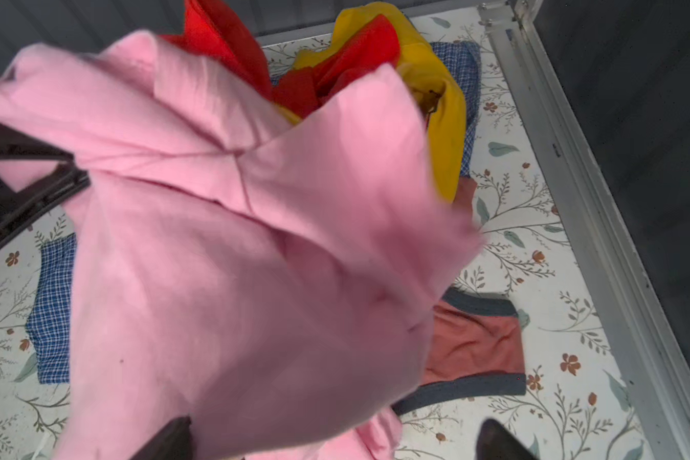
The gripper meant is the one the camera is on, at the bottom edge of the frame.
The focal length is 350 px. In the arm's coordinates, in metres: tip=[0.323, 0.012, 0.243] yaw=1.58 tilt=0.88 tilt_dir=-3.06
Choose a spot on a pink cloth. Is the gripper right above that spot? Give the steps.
Pink cloth: at (364, 447)
Going straight down, the gripper lands at: (335, 432)
Gap right in the picture ≈ 0.009 m
Gap up in the picture ≈ -0.023 m
Picture right, in the arm's axes = (cos(yaw), sin(yaw)) = (cos(1.58), sin(1.58)) = (-0.009, 1.000)
Picture up, in the arm's axes = (-sin(yaw), cos(yaw)) = (-1.000, -0.009)
Move = gap right × picture right + gap up × picture up = 0.009 × (-0.009, 1.000) + (-0.023) × (-1.000, -0.009) = (0.023, 0.009) m
New position = tip + move = (0.323, 0.012) + (0.023, 0.009) = (0.346, 0.021) m
Length of the move = √(0.023² + 0.009²) = 0.025 m
Lined up (within 0.02 m)? 0.025 ≥ 0.02, so no
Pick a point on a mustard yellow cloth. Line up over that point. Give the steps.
Mustard yellow cloth: at (422, 70)
Going straight down, the gripper lands at: (335, 432)
Gap right in the picture ≈ 0.070 m
Gap up in the picture ≈ 0.259 m
Picture right, in the arm's axes = (cos(yaw), sin(yaw)) = (cos(1.58), sin(1.58)) = (-0.009, 1.000)
Picture up, in the arm's axes = (-sin(yaw), cos(yaw)) = (-1.000, -0.009)
Move = gap right × picture right + gap up × picture up = 0.070 × (-0.009, 1.000) + 0.259 × (-1.000, -0.009) = (-0.260, 0.068) m
New position = tip + move = (0.323, 0.012) + (-0.260, 0.068) = (0.063, 0.080) m
Length of the move = √((-0.260)² + 0.068²) = 0.269 m
Lined up before moving (within 0.02 m)? 0.269 ≥ 0.02, so no
